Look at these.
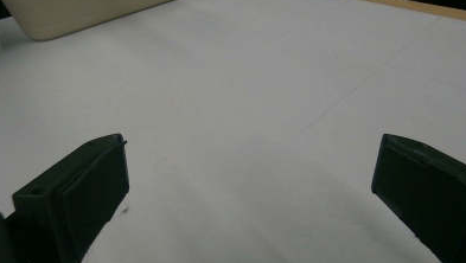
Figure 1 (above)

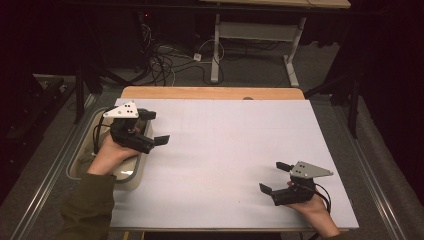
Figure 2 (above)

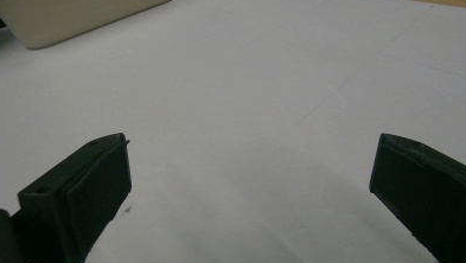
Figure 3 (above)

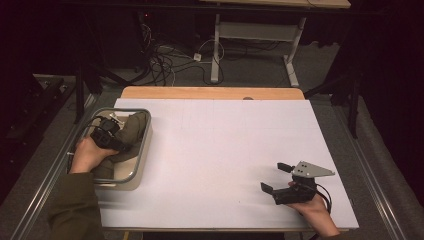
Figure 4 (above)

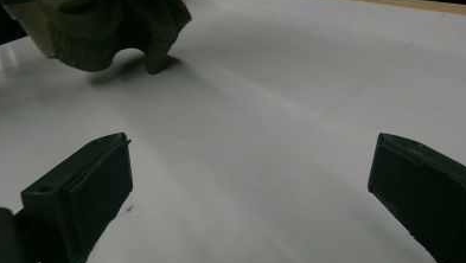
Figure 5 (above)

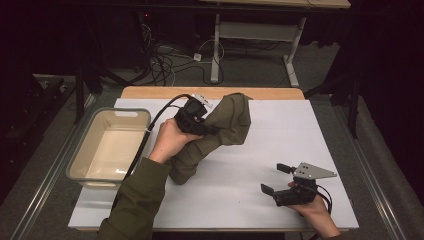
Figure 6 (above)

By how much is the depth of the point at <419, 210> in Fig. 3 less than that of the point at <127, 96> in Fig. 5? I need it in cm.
19.1
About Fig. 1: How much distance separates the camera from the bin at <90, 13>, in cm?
36.3
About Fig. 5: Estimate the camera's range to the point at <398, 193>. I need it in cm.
8.1
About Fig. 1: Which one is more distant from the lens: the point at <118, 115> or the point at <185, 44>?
point at <185, 44>
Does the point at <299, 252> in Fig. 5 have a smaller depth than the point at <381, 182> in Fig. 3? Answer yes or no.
no
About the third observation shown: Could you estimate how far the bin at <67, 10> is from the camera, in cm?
34.5
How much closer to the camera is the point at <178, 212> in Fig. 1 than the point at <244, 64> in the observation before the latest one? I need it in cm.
13.3
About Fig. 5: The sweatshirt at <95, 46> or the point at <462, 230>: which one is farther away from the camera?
sweatshirt at <95, 46>
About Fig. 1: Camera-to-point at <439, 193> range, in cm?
6.5
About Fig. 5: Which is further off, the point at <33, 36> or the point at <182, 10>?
point at <33, 36>
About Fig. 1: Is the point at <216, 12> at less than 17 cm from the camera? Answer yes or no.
no
